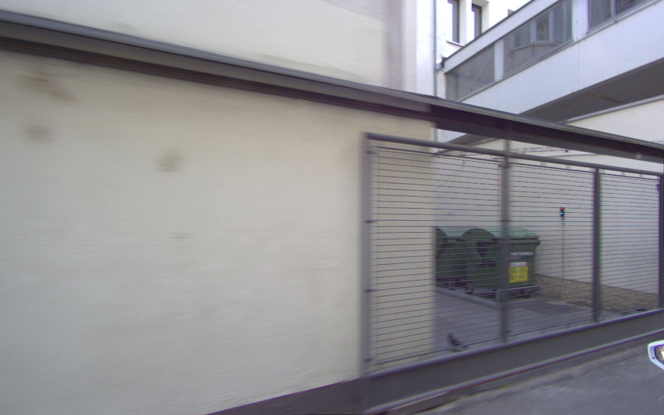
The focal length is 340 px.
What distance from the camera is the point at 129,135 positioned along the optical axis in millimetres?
1884

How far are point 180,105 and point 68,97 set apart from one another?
1.74ft

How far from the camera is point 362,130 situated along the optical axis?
2523mm

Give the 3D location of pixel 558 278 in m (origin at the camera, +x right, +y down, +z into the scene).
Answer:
(4.64, 1.36, 7.06)

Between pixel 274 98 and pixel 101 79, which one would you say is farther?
pixel 274 98

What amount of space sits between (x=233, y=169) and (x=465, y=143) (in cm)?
189

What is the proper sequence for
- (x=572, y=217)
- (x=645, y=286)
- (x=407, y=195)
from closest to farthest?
(x=407, y=195) → (x=645, y=286) → (x=572, y=217)

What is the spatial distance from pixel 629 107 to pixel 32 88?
25.7ft

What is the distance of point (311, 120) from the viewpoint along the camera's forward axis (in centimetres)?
234

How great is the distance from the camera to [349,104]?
2443 millimetres

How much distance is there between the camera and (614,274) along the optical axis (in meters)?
6.17

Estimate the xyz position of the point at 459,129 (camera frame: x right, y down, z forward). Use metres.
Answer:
(1.12, -0.69, 3.07)

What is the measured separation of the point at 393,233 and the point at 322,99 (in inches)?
42.5

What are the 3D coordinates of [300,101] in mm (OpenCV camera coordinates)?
(-232, -705, 2299)

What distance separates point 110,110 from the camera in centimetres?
183

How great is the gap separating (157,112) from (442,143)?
2025 millimetres

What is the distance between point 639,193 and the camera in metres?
5.84

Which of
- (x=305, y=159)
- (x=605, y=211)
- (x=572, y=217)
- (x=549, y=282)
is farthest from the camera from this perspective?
(x=549, y=282)

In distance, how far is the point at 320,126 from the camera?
238cm

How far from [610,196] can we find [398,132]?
19.1 feet

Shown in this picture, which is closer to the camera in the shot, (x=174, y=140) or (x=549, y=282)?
(x=174, y=140)

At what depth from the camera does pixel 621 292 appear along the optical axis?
6084 mm

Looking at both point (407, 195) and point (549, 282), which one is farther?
point (549, 282)
